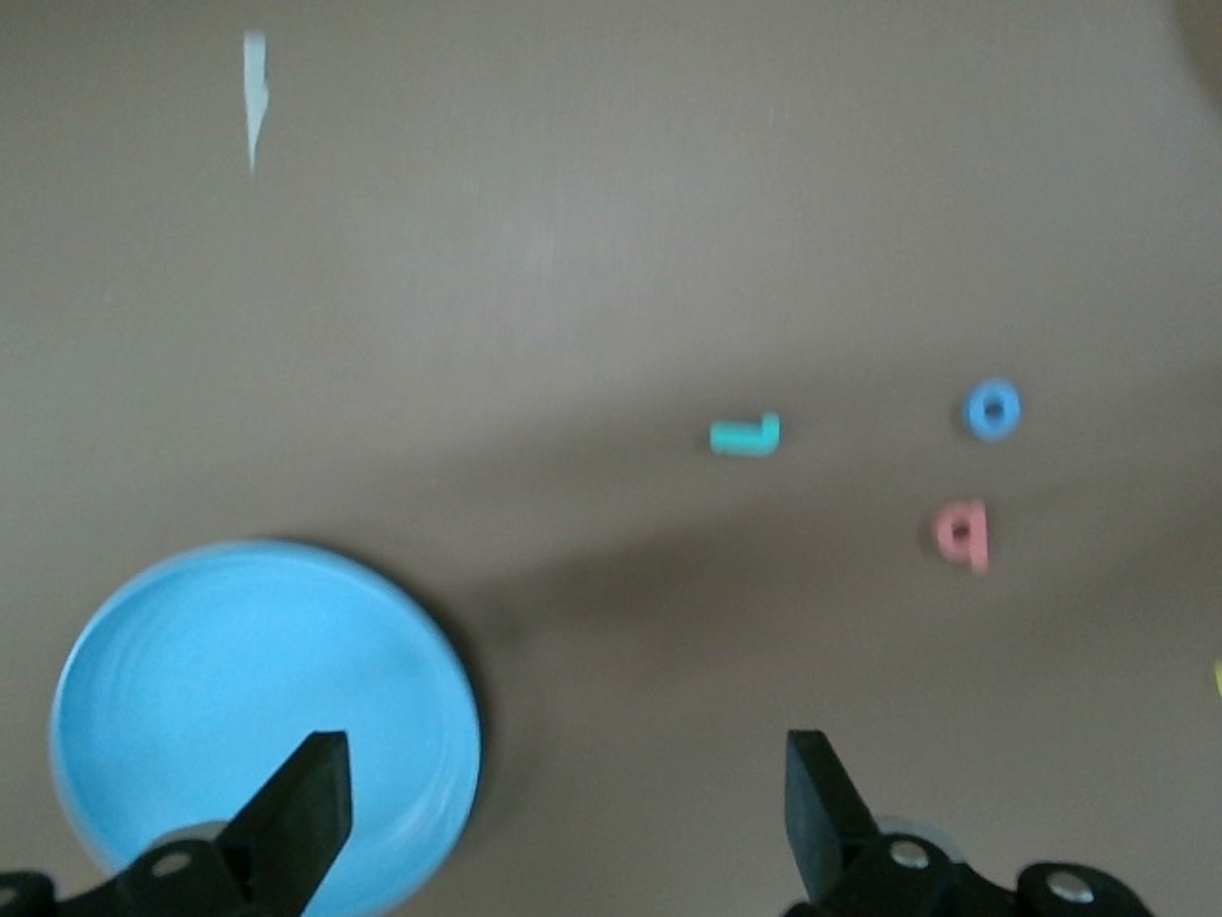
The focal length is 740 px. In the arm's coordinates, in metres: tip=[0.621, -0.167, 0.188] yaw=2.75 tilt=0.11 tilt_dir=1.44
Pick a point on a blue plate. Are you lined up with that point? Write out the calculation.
Blue plate: pixel (239, 648)
Where the gripper would land: (583, 516)
Gap right in the picture ≈ -0.168 m
Gap up in the picture ≈ -0.059 m
Picture right, in the arm's axes = (cos(yaw), sin(yaw)) = (cos(2.75), sin(2.75)) = (-0.924, 0.382)
Picture up, in the arm's axes = (-sin(yaw), cos(yaw)) = (-0.382, -0.924)
Move = gap right × picture right + gap up × picture up = -0.168 × (-0.924, 0.382) + (-0.059) × (-0.382, -0.924) = (0.178, -0.010) m
Goal = tip + move = (0.621, -0.167) + (0.178, -0.010) = (0.799, -0.177) m
Distance to move = √(0.178² + (-0.010)²) = 0.178 m
Lined up (within 0.02 m)? 0.178 ≥ 0.02, so no
